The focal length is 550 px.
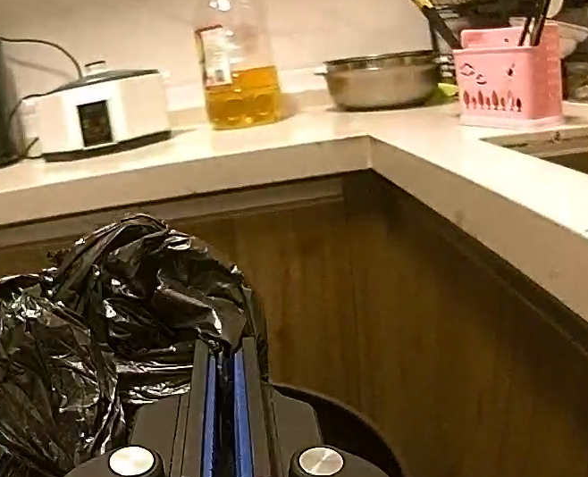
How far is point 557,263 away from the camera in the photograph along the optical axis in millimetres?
298

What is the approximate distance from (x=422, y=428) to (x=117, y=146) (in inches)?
27.55

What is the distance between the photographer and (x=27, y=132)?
1124 mm

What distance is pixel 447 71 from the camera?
1.16 m

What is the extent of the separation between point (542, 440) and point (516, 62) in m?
0.47

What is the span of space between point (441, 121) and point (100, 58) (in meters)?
0.80

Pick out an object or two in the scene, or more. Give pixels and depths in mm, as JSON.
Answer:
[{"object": "dark bin", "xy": [346, 422], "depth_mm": 290}, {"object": "crumpled black bag", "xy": [105, 332], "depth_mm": 126}]

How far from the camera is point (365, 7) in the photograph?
4.009 feet

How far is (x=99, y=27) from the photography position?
1.15 m

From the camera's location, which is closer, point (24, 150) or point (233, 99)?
point (233, 99)

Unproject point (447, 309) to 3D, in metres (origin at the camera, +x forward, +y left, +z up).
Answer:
(0.594, -0.173, -0.080)

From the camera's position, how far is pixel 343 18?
1.22 m

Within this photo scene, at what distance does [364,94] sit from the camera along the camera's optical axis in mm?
1057

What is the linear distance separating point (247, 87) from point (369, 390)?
605 mm

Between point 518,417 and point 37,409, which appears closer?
point 37,409

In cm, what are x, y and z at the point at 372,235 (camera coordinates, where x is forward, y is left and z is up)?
(79.5, -11.5, 0.4)

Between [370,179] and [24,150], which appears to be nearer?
[370,179]

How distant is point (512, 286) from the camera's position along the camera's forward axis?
423 millimetres
